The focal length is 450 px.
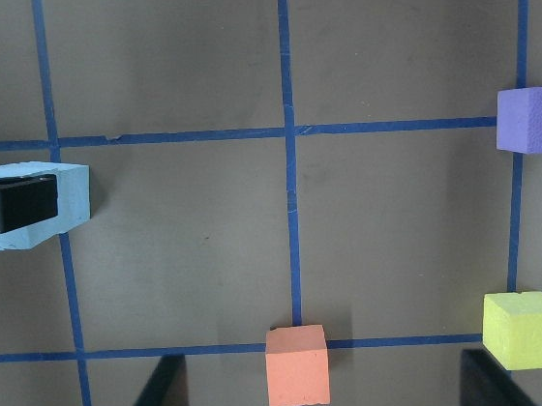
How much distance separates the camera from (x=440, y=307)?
48.8cm

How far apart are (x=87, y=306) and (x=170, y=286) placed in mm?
95

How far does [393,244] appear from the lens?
0.476 meters

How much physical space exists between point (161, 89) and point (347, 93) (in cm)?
18.7

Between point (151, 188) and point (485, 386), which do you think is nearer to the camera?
point (485, 386)

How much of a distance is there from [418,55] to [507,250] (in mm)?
227

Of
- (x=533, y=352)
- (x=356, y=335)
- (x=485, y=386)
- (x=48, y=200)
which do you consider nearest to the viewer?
(x=485, y=386)

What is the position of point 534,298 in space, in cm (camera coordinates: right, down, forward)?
(27.6, 10.0, 46.1)

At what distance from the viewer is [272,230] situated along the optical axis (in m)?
0.478

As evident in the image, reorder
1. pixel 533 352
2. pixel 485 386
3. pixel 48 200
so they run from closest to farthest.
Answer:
pixel 485 386, pixel 48 200, pixel 533 352

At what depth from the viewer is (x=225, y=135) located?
461 mm

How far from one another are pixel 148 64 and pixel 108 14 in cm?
5.9

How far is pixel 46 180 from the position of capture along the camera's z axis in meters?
0.375

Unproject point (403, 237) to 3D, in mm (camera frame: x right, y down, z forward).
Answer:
(141, 37, 475)

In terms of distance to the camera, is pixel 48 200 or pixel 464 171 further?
pixel 464 171

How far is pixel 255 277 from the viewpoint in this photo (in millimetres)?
488

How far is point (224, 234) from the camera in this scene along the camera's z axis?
1.575 ft

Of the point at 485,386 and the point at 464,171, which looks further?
the point at 464,171

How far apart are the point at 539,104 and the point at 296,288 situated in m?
0.294

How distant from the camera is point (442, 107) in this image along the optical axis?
1.473 ft

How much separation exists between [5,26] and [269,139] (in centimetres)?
28.2

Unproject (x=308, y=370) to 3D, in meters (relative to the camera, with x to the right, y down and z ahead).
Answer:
(0.036, 0.164, 0.440)

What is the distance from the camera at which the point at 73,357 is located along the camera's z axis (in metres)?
0.511
